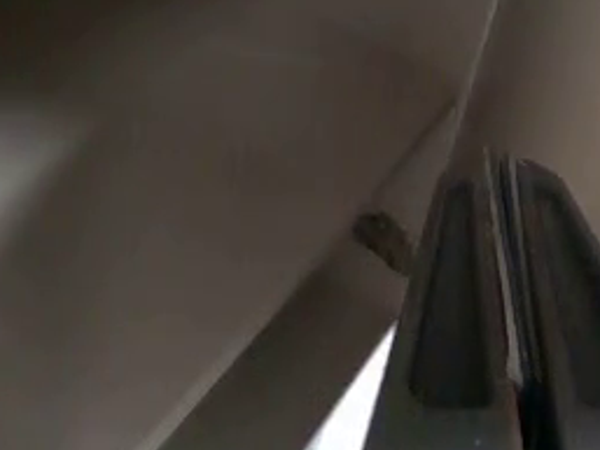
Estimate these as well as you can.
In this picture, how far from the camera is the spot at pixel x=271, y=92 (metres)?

0.477 m

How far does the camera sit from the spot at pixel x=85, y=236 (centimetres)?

38.8 cm

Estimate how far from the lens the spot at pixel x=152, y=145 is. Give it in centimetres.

43.5 cm

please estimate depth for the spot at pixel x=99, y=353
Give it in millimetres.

346 mm

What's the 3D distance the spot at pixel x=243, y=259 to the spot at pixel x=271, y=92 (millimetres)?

134 mm

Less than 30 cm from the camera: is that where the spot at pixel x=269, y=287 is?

nope

